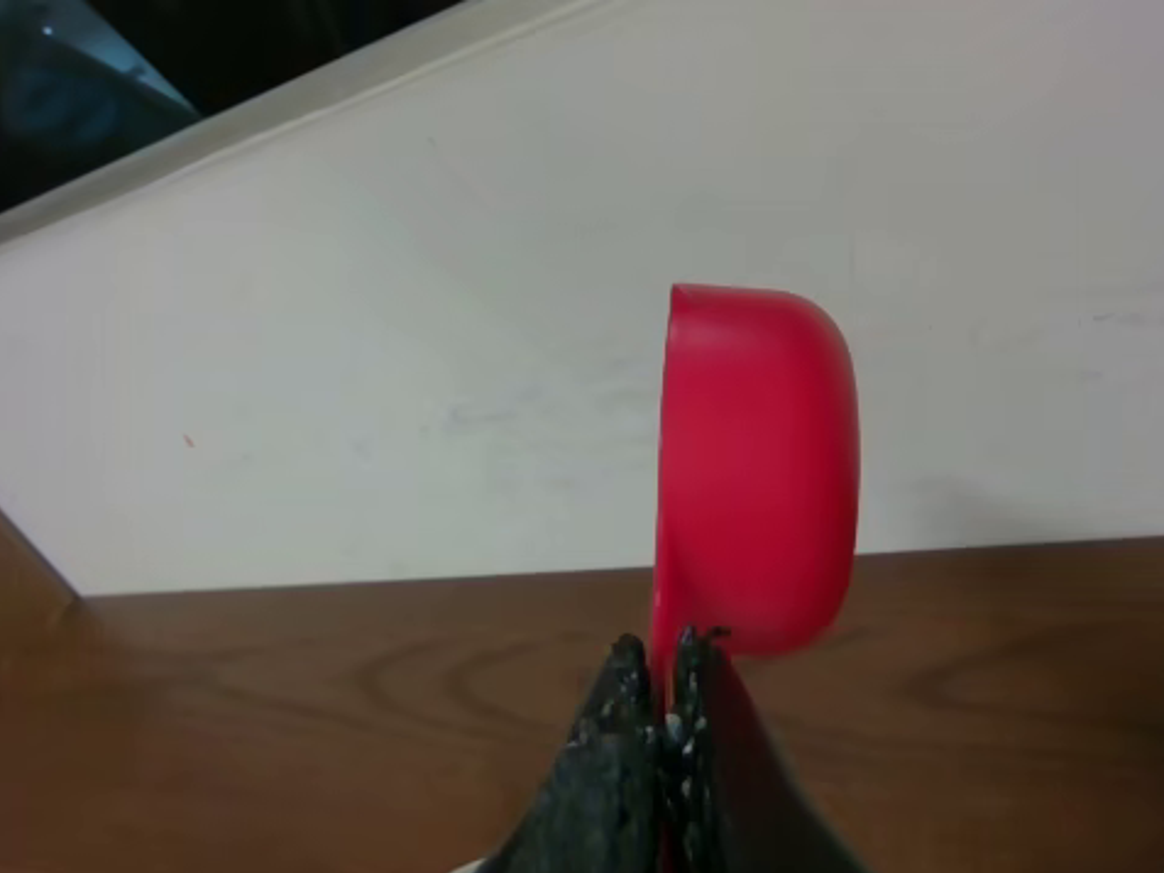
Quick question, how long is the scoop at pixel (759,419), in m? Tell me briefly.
Probably 0.051 m.

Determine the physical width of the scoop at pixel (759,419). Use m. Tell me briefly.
Maybe 0.027 m.

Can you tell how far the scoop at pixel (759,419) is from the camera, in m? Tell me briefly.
It's about 0.104 m away.

